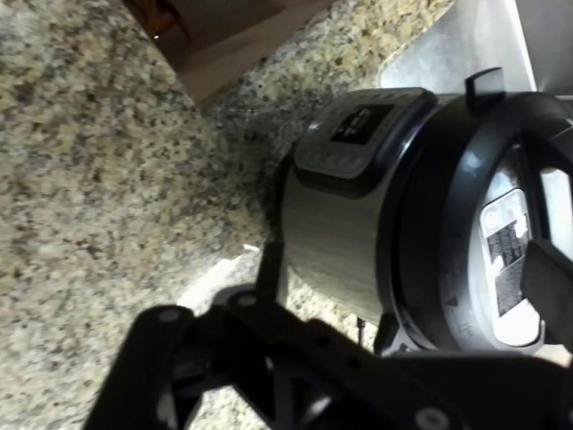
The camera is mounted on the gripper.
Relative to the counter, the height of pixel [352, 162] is 139 mm.
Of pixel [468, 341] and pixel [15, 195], pixel [15, 195] is lower.
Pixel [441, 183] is 217 mm above the counter.
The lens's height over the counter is 401 mm.
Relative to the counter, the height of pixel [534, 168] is 238 mm.
